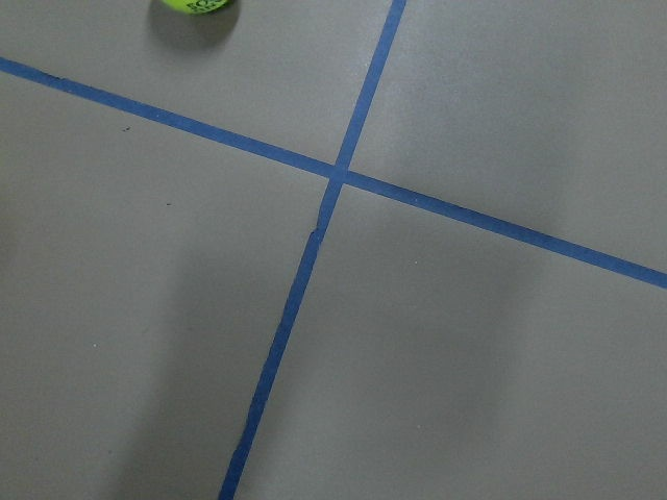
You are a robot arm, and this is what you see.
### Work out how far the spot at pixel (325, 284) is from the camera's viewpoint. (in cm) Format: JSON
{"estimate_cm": 34.0}

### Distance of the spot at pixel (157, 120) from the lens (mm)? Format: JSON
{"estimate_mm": 355}

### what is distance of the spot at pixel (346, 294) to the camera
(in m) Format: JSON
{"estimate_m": 0.339}

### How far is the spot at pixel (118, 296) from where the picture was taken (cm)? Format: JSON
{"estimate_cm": 34.3}

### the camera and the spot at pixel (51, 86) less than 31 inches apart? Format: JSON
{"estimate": true}

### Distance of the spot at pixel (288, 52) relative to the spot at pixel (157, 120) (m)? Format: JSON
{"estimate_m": 0.108}

